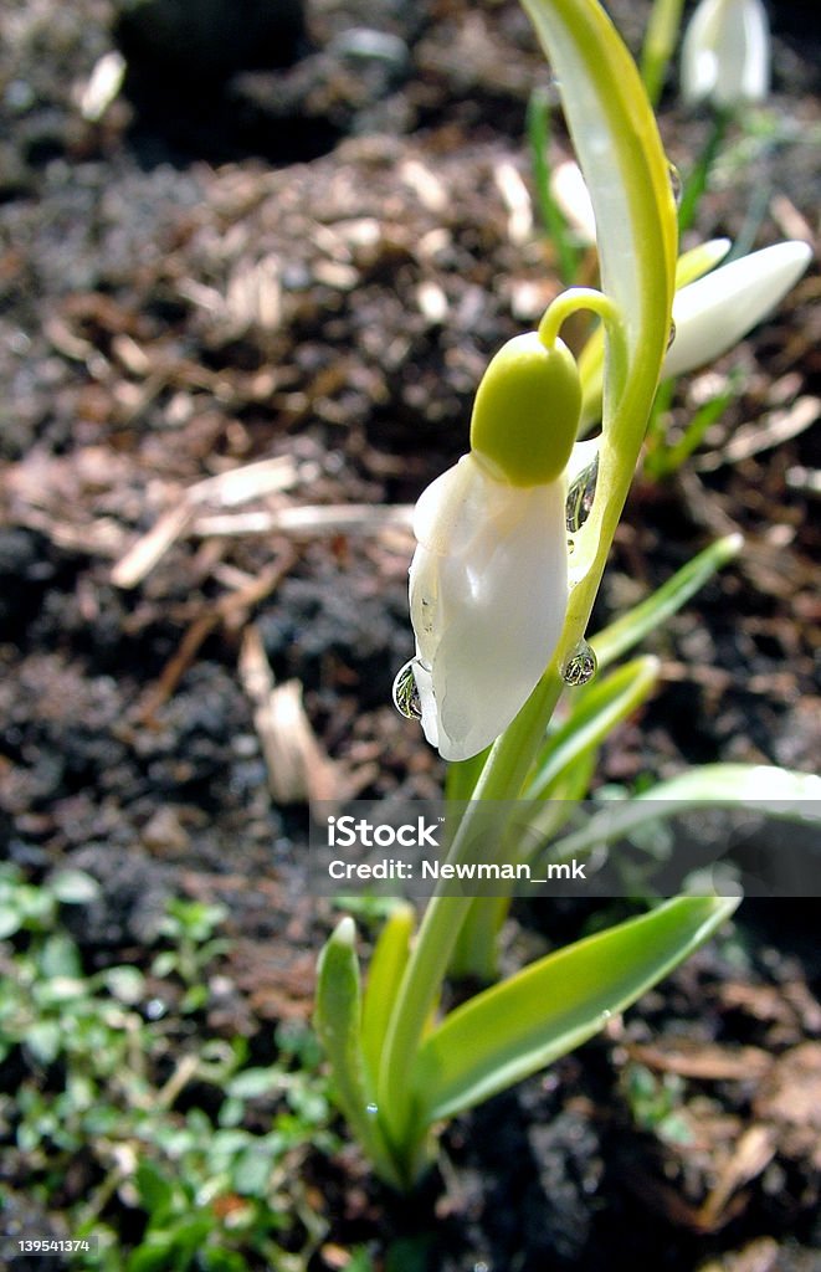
[request] In this picture, how far from the camera is the green leaf @ 555,1004? No need to be exact.
[reply] about 5 inches
[request] Out of the snowdrop flower @ 493,553 and the green flower stem @ 451,912, which one is the farther away?
[reply] the green flower stem
[request] Okay, and how long is the snowdrop flower @ 493,553? No need to be exact.
[reply] about 1 inch
